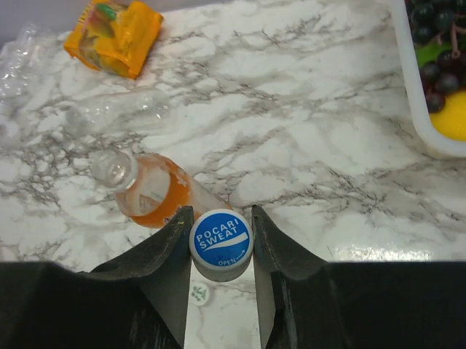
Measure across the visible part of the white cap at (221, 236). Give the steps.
Actual size ≈ 3.2 cm
Edges: (218, 281), (223, 209)
Size in the image = sqrt((223 - 218)^2 + (281 - 209)^2) = 72 px
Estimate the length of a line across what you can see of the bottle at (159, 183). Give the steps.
Actual size ≈ 5.9 cm
Edges: (132, 219), (175, 164)
Size in the image = sqrt((175 - 132)^2 + (219 - 164)^2) = 70 px
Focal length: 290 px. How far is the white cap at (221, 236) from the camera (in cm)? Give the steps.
Depth = focal length * actual size / size in the image = 290 * 3.2 / 72 = 12.9 cm
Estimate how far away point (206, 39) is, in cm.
52.3
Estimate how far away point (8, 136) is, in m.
0.600
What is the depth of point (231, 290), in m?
0.360
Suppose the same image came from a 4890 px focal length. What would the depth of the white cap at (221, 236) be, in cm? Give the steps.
Depth = focal length * actual size / size in the image = 4890 * 3.2 / 72 = 217.3 cm
